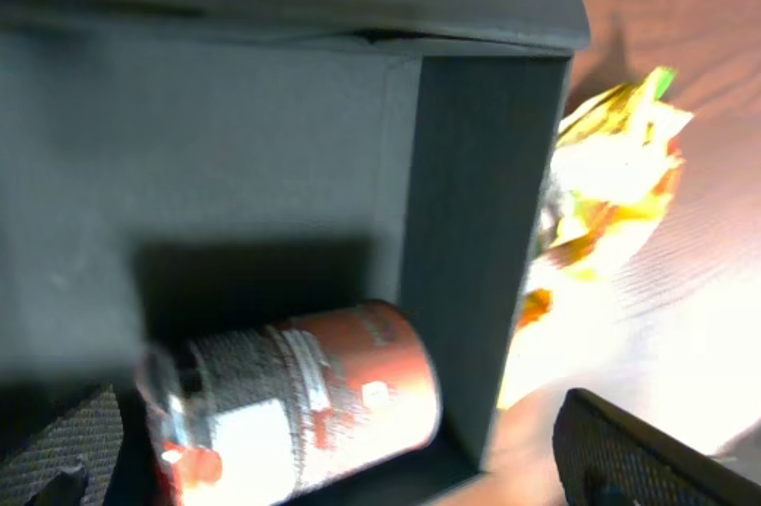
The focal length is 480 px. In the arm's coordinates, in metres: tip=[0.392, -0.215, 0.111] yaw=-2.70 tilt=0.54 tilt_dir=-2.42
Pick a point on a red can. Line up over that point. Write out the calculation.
Red can: at (293, 401)
Where the gripper would land: (189, 249)
Error right in the picture ≈ 0.017 m
Error up in the picture ≈ -0.040 m
Picture right, in the arm's axes = (cos(yaw), sin(yaw)) = (cos(-2.70), sin(-2.70)) = (-0.904, -0.427)
Picture up, in the arm's axes = (-sin(yaw), cos(yaw)) = (0.427, -0.904)
Move = error right · picture right + error up · picture up = 0.017 · (-0.904, -0.427) + (-0.040) · (0.427, -0.904) = (-0.032, 0.029) m
Target = tip + move = (0.392, -0.215) + (-0.032, 0.029) = (0.360, -0.186) m
Distance to move = √((-0.032)² + 0.029²) = 0.043 m
Lined up before moving (within 0.02 m)? 0.043 ≥ 0.02, so no
